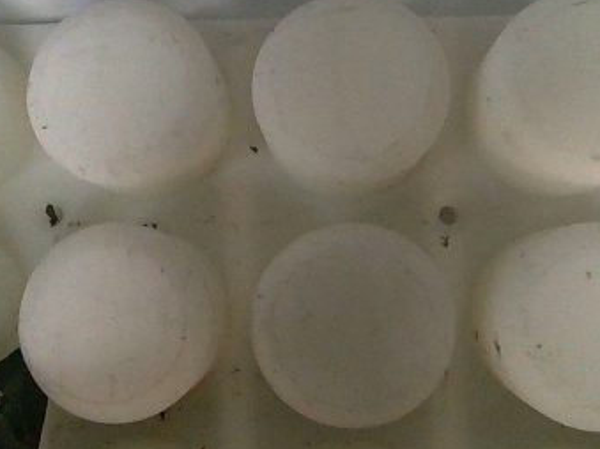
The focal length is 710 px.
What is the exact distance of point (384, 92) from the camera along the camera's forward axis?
0.284 feet

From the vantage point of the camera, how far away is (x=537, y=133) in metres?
0.085

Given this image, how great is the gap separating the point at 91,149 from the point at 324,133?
3.0 cm

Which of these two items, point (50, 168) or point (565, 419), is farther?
point (50, 168)

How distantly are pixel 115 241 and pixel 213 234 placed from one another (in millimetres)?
19

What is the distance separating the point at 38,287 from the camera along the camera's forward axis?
8.5 centimetres

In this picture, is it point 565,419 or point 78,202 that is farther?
point 78,202

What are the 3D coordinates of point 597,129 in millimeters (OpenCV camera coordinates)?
(35, -11, 85)

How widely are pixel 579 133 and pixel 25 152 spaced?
76 millimetres

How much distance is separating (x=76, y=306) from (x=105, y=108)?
25 millimetres

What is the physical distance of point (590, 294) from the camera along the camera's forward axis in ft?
0.267

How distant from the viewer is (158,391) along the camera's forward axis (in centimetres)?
8.4

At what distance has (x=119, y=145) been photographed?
0.088m

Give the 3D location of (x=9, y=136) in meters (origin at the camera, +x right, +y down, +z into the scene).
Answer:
(-0.041, -0.012, 0.098)

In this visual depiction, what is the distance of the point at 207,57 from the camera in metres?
0.093

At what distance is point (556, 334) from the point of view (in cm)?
8.1

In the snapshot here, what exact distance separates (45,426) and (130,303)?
0.029 metres

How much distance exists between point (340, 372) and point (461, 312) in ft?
0.081

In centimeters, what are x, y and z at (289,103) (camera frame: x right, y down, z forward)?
(-0.1, -1.5, 8.7)

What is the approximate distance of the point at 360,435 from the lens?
0.327 feet
